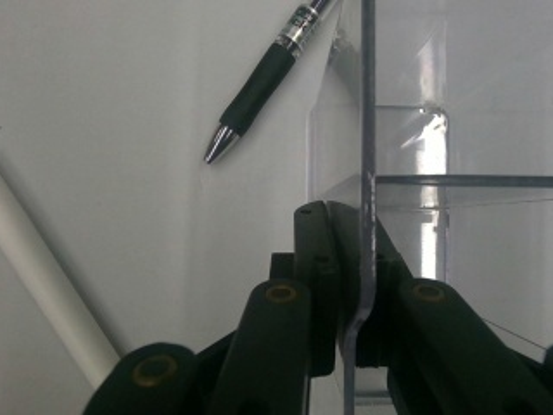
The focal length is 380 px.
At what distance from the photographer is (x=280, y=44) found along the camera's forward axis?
150 millimetres

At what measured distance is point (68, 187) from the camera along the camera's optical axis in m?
0.156

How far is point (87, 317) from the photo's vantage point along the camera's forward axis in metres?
0.151

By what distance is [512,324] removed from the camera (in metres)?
0.158

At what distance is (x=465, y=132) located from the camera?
0.523 feet

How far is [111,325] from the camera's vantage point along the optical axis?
155 mm

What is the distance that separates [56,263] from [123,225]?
0.095 ft

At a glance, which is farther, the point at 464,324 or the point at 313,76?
the point at 313,76

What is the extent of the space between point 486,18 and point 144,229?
0.569ft

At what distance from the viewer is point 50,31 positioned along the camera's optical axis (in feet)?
0.518

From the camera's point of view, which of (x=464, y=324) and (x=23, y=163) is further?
(x=23, y=163)

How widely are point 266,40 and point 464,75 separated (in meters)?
0.087

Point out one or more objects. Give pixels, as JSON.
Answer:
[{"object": "holder", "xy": [367, 104]}]

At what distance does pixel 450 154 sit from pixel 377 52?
5.4cm

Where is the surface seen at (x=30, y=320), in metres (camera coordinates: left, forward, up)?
(0.099, 0.155, -0.046)

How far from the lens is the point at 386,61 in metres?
0.160

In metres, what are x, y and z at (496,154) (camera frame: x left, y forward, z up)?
(-0.096, 0.159, 0.023)
